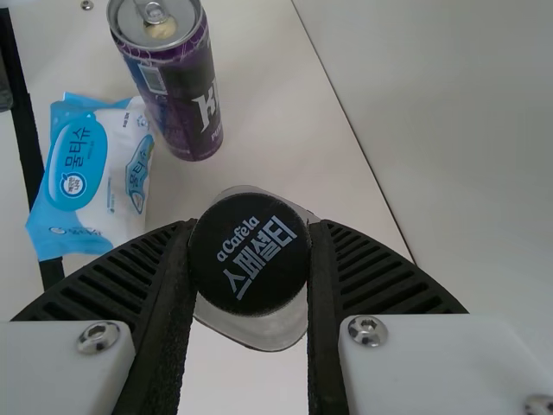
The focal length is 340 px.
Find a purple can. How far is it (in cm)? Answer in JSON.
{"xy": [160, 35], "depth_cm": 19.4}
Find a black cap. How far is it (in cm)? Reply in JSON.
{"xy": [248, 259], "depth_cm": 10.1}
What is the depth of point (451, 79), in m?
0.223
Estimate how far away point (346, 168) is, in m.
0.345
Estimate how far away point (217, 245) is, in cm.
10.2
